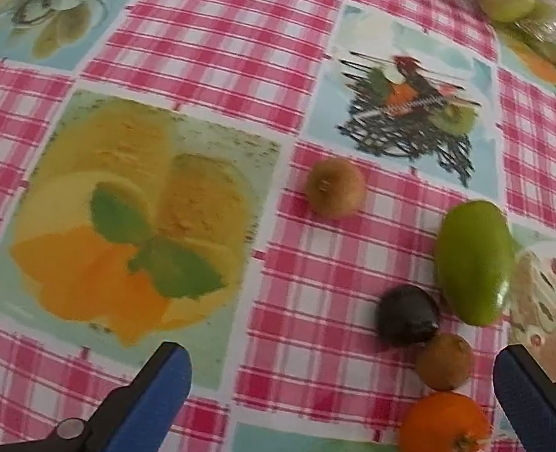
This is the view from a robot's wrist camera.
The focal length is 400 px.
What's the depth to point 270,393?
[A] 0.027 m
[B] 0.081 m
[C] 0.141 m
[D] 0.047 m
C

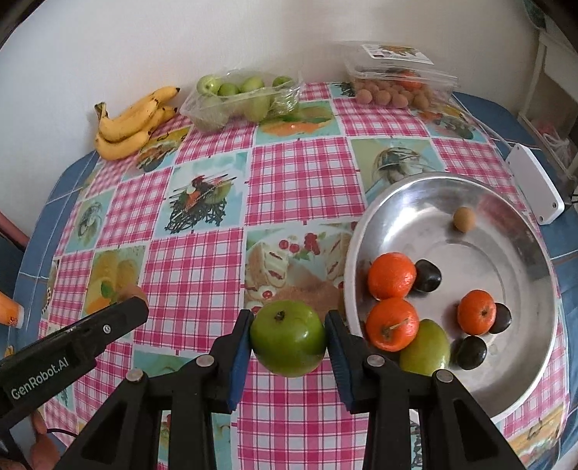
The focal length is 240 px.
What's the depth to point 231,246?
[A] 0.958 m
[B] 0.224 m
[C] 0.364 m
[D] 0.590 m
B

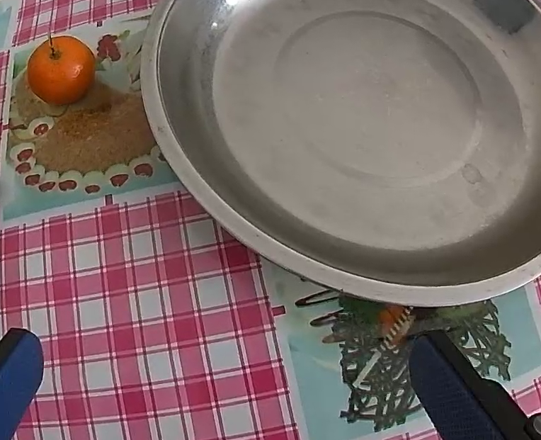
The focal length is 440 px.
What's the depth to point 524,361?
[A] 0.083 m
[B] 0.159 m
B

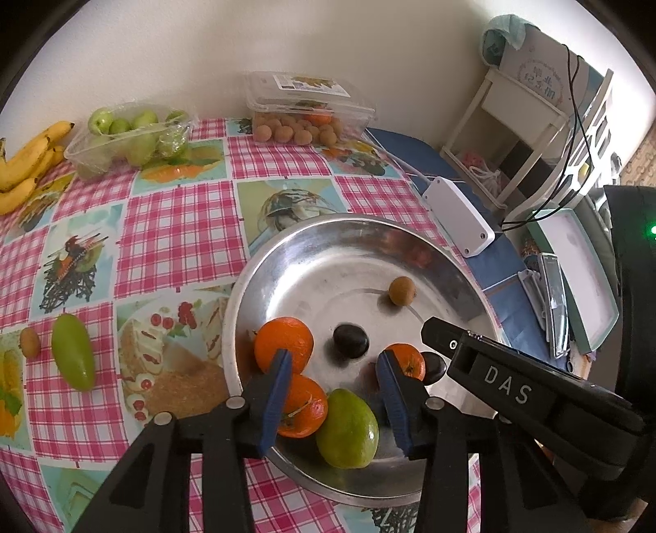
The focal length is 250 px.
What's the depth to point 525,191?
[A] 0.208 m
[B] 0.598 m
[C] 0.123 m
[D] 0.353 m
B

